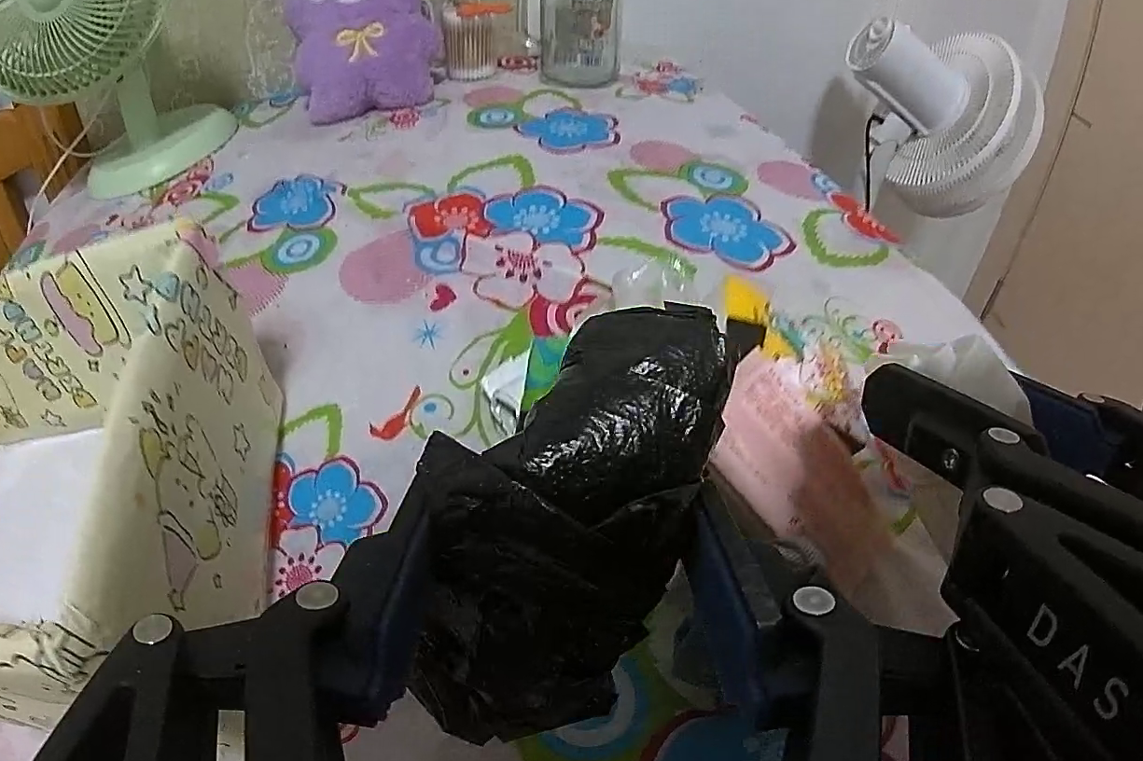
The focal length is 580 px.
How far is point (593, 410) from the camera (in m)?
0.109
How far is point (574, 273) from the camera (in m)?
0.295
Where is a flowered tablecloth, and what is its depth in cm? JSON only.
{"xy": [386, 341], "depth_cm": 26.3}
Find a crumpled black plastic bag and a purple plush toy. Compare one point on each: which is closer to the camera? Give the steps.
Crumpled black plastic bag: pixel (582, 509), depth ≈ 10.3 cm
Purple plush toy: pixel (363, 24), depth ≈ 43.3 cm
Comparison: 10.3 < 43.3
Closer to the camera: crumpled black plastic bag
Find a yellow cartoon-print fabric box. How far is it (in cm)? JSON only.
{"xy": [181, 435], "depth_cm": 13.0}
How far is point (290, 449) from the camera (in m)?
0.217
